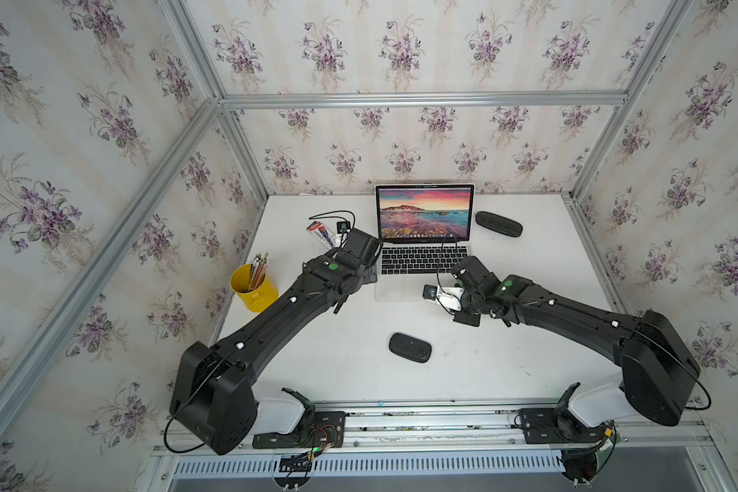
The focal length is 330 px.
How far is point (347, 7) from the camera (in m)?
0.81
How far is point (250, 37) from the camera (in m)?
0.85
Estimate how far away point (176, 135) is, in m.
0.81
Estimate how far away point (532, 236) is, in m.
1.11
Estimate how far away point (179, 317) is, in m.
0.82
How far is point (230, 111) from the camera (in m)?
0.98
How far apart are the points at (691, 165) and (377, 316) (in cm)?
89.8
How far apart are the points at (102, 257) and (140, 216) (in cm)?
10.2
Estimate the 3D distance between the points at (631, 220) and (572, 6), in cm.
63.2
